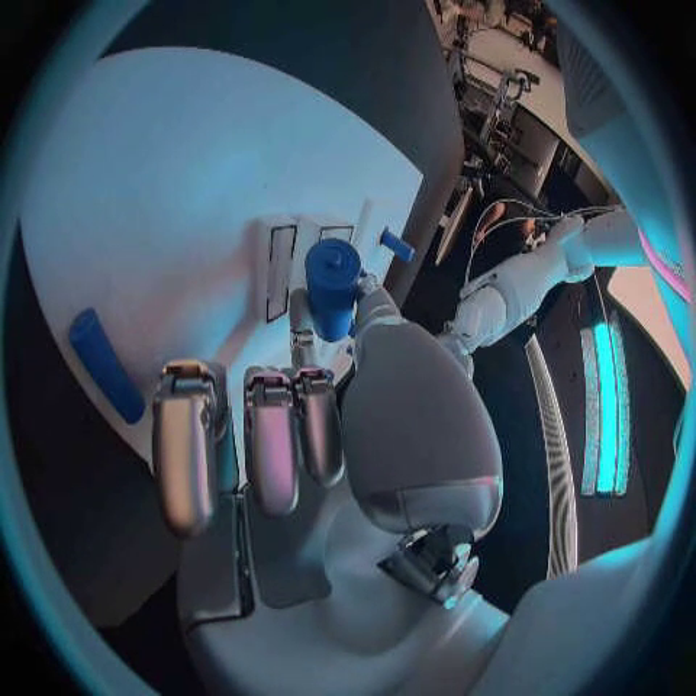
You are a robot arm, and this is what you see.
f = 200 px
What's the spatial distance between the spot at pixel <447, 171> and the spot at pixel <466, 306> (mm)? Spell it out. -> Two hundred sixty-seven millimetres.
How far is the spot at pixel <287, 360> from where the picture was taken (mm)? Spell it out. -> One hundred ninety-seven millimetres.
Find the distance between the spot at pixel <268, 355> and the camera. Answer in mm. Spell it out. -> One hundred sixty-six millimetres.
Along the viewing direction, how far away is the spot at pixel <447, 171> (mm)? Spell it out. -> Three hundred fifty millimetres.
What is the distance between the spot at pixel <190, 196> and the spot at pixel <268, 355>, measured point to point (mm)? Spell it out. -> One hundred twenty-two millimetres.
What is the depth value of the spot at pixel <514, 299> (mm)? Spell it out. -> Three hundred seven millimetres.
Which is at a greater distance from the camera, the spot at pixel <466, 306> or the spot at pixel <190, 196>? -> The spot at pixel <466, 306>.
